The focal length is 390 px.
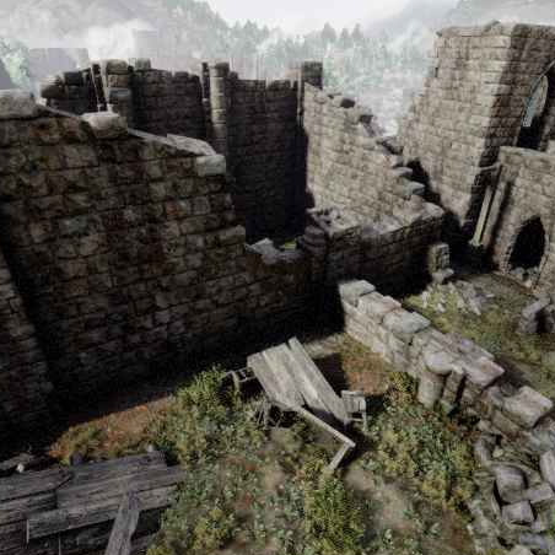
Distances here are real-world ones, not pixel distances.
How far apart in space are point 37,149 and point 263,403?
24.1 ft

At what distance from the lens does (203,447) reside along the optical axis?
29.0 ft

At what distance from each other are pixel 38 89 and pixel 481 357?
1719 cm

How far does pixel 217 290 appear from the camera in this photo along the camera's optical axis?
11289 millimetres

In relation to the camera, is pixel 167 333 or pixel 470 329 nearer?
pixel 167 333

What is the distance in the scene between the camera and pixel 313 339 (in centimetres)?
1282

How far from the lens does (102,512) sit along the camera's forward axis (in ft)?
23.3

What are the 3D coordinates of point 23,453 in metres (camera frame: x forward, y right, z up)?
(8.85, -5.51, -3.86)

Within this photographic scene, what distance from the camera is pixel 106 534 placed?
6.92 meters

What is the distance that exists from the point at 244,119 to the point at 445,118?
966 centimetres

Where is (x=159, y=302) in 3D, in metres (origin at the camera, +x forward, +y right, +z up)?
(10.50, -3.06, -0.67)

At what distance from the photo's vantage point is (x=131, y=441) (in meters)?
8.98

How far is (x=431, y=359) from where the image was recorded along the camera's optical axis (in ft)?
30.8

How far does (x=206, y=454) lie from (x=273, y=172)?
15.9 metres

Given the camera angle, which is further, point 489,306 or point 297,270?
point 489,306

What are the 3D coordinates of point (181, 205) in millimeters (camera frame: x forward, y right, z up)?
(9736, -2287, 1717)

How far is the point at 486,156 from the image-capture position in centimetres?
1737

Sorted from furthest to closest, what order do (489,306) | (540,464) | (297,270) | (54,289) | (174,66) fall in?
(174,66) → (489,306) → (297,270) → (54,289) → (540,464)

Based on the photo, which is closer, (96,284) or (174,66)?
(96,284)

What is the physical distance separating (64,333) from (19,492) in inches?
142

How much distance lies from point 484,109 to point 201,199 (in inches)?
542

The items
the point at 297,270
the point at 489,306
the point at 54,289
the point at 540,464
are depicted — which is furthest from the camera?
the point at 489,306

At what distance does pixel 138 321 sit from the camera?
34.1 ft
